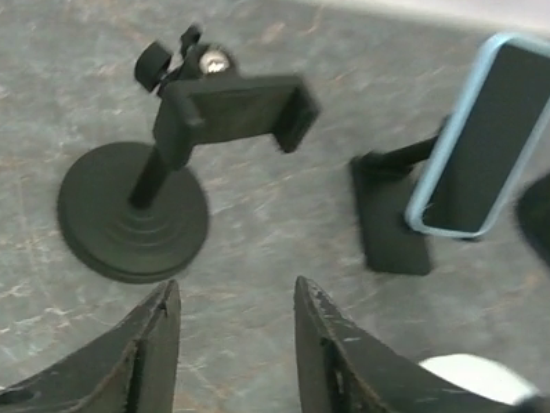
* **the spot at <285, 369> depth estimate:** 397 mm
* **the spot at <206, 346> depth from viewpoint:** 379 mm
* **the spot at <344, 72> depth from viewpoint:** 573 mm
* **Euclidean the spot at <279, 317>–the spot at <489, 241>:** 256 mm
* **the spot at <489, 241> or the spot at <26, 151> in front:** the spot at <26, 151>
